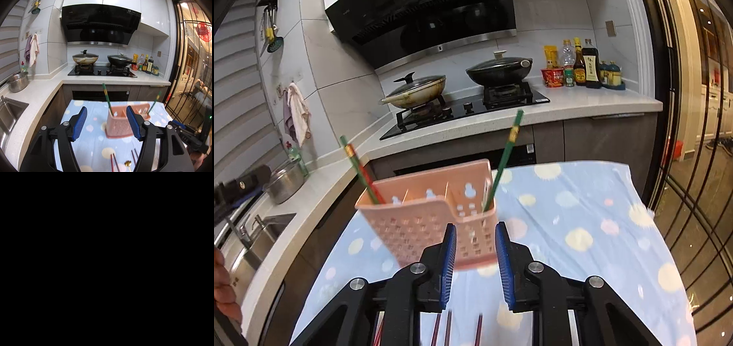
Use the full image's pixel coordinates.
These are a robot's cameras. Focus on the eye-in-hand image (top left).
### Say the depth of point (x=40, y=67). Answer in millimetres. A rough figure will do.
About 586 mm.

### Say the depth of the green chopstick at pixel (x=107, y=99). Answer in millimetres. A rough figure will do.
About 273 mm.

### Say the depth of point (x=83, y=112). Answer in millimetres. A rough figure will do.
About 103 mm.

### Say the depth of the pink utensil basket at pixel (x=116, y=127). Answer in millimetres. A rough figure will do.
About 268 mm.

### Say the depth of point (x=127, y=85). Answer in millimetres. A rough figure will do.
About 797 mm.

### Say the depth of the blue dotted cloth at pixel (x=90, y=139). Answer in millimetres. A rough figure will do.
About 289 mm.

### Please report the distance between the lens and point (x=140, y=33). Answer in millimetres. A rough figure will do.
About 1084 mm.

